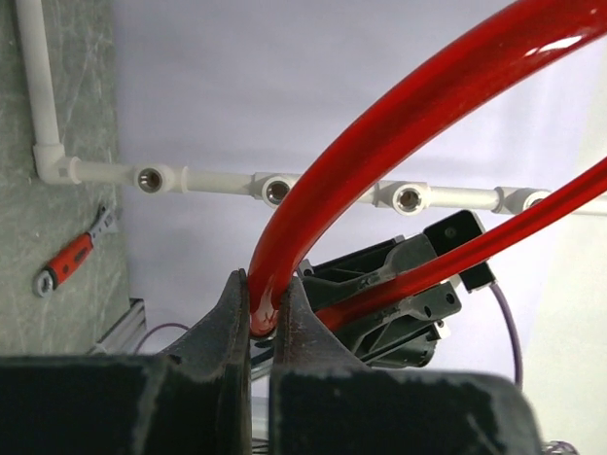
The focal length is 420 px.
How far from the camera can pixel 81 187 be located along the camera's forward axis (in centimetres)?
61.3

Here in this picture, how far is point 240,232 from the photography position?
32.87 inches

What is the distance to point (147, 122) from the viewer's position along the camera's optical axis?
0.784m

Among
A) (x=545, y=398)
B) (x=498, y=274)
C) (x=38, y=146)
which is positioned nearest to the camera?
(x=38, y=146)

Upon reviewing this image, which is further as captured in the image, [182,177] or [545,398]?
[545,398]

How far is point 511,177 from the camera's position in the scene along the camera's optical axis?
832mm

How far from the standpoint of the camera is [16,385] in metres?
0.032

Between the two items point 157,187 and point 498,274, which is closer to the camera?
point 157,187

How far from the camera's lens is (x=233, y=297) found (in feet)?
0.369

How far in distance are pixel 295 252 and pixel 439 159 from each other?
767mm

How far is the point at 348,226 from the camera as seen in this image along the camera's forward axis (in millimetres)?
831

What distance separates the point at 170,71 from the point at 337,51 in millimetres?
306

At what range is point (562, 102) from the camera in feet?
2.626

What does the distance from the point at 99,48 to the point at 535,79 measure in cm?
76.5

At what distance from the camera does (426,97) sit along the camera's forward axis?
0.081 meters

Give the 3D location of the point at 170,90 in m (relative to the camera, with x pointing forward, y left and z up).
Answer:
(0.772, 0.247, 0.253)

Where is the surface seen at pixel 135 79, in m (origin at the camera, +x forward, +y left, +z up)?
(0.765, 0.310, 0.274)

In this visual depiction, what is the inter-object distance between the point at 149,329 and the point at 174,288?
0.381 feet

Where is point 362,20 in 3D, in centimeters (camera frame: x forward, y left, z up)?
(74.8, -10.4, 36.6)

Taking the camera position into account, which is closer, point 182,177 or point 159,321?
point 182,177

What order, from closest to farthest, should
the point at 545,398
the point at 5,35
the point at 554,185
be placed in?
the point at 5,35, the point at 554,185, the point at 545,398

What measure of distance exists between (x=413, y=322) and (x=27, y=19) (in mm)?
513

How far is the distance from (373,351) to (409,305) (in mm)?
55
